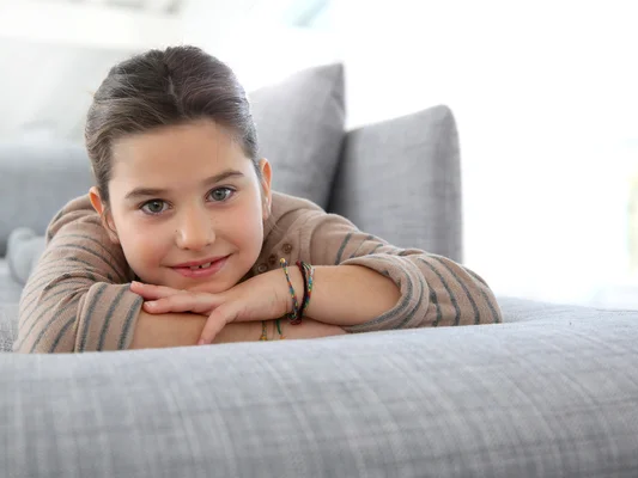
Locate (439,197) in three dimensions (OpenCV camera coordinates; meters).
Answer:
(0.23, -0.08, 1.53)

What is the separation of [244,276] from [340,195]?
75 cm

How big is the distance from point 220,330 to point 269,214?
0.34 metres

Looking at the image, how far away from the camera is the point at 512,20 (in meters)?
2.59

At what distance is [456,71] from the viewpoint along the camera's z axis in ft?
9.37

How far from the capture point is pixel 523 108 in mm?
2577

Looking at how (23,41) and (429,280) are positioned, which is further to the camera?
(23,41)

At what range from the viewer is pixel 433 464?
53 centimetres

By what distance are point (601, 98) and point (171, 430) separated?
209cm

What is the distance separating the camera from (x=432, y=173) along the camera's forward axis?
153 cm

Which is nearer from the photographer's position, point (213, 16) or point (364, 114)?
point (364, 114)

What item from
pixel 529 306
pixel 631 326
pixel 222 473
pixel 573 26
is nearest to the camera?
pixel 222 473

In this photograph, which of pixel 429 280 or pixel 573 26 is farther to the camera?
pixel 573 26

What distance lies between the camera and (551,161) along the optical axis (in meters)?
2.59

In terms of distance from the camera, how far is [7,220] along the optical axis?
100.0 inches

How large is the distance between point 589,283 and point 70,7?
412 cm

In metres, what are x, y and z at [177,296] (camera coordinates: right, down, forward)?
(-0.15, 0.06, 0.86)

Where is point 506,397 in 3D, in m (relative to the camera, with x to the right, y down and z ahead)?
(0.14, 0.12, 0.58)

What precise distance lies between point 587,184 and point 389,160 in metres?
1.15

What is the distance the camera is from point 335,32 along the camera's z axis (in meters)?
3.88

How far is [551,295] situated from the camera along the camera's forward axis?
262 cm

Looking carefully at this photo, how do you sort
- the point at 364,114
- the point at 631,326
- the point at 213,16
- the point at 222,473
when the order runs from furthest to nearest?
the point at 213,16 → the point at 364,114 → the point at 631,326 → the point at 222,473

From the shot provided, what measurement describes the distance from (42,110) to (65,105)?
16 centimetres
